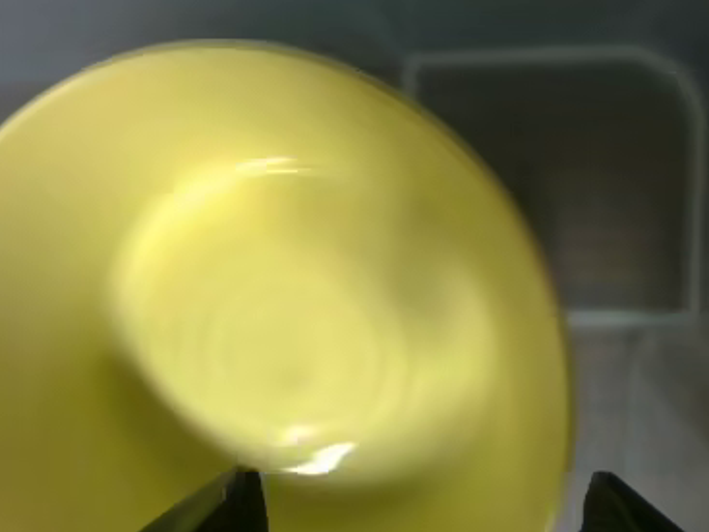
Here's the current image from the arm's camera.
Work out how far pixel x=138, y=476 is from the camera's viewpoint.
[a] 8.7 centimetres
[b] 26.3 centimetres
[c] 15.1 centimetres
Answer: [c]
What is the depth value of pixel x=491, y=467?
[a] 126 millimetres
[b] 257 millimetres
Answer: [a]
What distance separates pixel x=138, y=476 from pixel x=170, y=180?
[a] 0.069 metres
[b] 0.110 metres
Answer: [a]
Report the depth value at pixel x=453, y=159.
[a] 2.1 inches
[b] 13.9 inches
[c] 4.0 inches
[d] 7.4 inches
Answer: [c]
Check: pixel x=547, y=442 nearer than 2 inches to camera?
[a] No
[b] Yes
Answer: [a]
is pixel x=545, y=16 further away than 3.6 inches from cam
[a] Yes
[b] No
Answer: [a]
